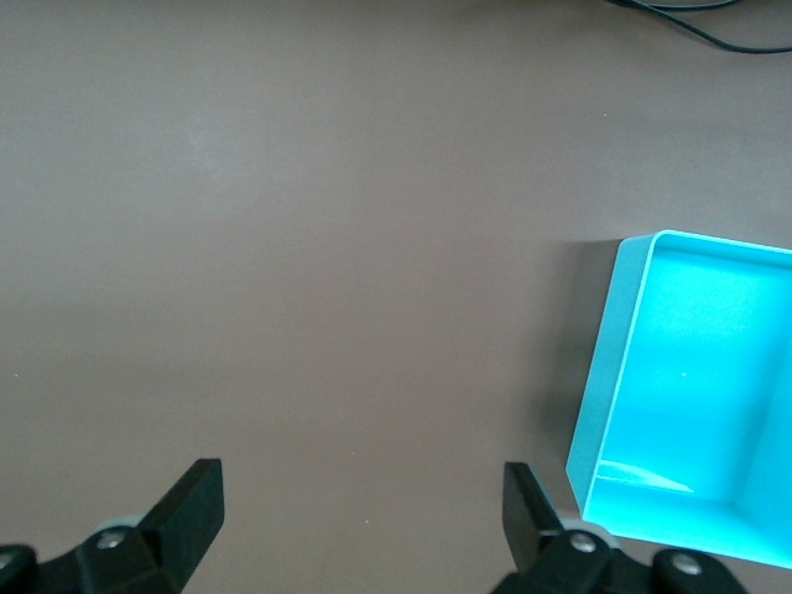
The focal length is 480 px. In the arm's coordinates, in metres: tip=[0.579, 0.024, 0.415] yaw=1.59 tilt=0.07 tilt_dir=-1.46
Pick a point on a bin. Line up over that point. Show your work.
Bin: pixel (600, 397)
Going straight down, the gripper lands at: (410, 305)
Offset right in the picture ≈ 0.206 m
Offset up in the picture ≈ -0.091 m
Picture right, in the arm's axes = (cos(yaw), sin(yaw)) = (cos(1.59), sin(1.59)) = (-0.019, 1.000)
Picture up, in the arm's axes = (-sin(yaw), cos(yaw)) = (-1.000, -0.019)
Move = offset right × picture right + offset up × picture up = 0.206 × (-0.019, 1.000) + (-0.091) × (-1.000, -0.019) = (0.087, 0.208) m
Target = tip + move = (0.579, 0.024) + (0.087, 0.208) = (0.666, 0.232) m
Distance to move = √(0.087² + 0.208²) = 0.225 m
Lined up already (within 0.02 m)? 0.225 ≥ 0.02, so no
